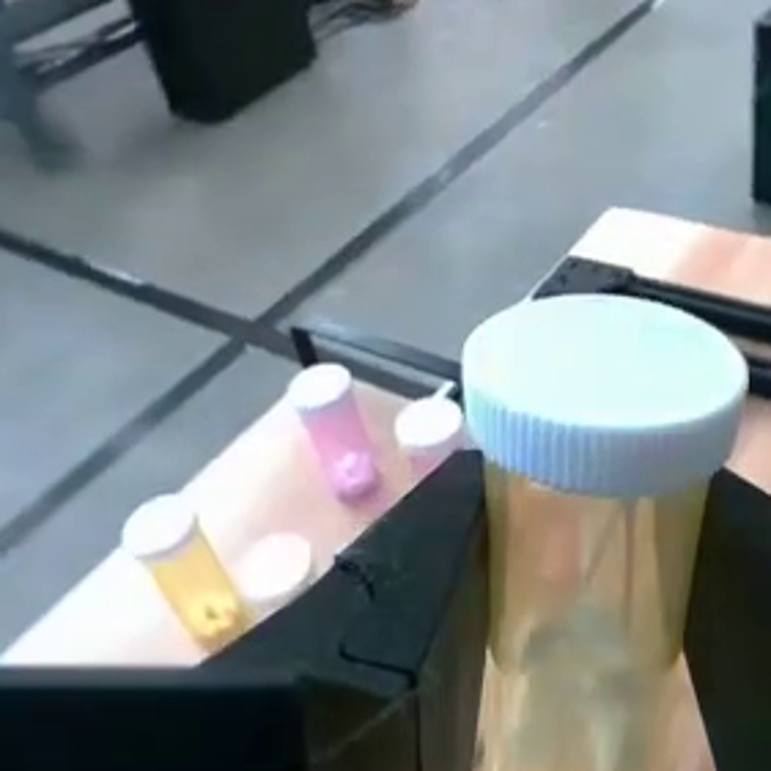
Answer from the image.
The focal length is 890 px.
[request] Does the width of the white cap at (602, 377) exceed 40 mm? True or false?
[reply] False.
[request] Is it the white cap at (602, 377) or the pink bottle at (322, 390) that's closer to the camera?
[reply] The white cap.
